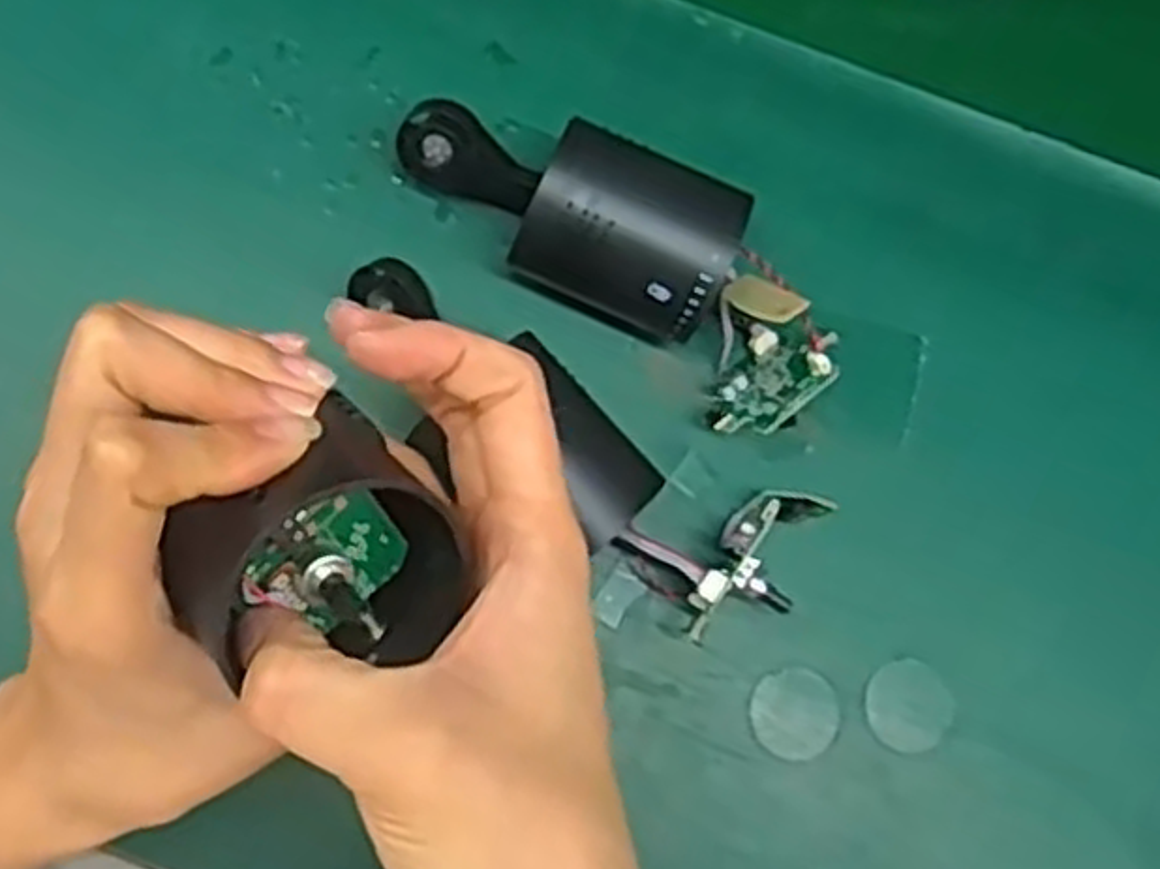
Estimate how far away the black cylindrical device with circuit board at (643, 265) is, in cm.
41.6
